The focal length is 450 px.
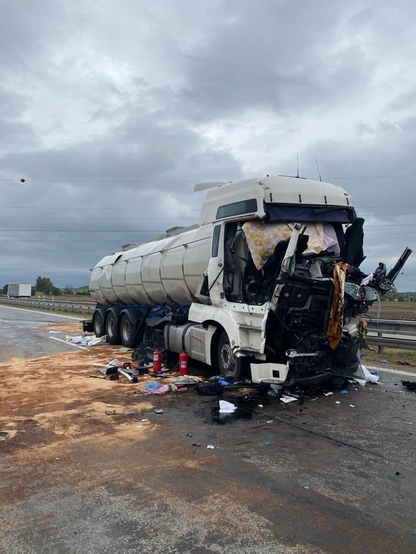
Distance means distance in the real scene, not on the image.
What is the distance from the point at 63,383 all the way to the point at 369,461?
595 centimetres

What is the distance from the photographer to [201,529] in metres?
3.27

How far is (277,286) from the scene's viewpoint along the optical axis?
685 centimetres

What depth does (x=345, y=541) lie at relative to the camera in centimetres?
311

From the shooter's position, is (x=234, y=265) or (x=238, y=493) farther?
(x=234, y=265)

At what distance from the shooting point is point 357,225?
8.10 metres

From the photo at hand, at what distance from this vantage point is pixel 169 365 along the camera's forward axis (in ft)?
34.5

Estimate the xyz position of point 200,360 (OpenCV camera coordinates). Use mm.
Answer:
(-158, 1669, 9102)

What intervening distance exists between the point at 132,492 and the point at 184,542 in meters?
0.94

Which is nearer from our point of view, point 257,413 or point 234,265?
point 257,413

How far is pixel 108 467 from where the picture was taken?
4492mm

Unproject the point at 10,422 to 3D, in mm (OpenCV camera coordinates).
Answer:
(-2675, 1972, 6125)

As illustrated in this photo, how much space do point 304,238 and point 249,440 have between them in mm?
3105

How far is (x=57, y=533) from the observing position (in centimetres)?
324

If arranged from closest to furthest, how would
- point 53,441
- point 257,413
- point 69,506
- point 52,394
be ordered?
point 69,506, point 53,441, point 257,413, point 52,394

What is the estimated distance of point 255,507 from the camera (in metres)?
3.61

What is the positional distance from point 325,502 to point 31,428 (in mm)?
3877

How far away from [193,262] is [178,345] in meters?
1.87

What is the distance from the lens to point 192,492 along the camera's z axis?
3.90m

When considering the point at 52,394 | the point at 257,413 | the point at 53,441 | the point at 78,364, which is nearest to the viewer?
the point at 53,441

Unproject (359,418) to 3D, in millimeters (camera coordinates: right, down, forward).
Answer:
(2034, 1903, 6090)

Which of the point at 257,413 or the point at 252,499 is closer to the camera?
the point at 252,499

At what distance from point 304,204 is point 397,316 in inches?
747
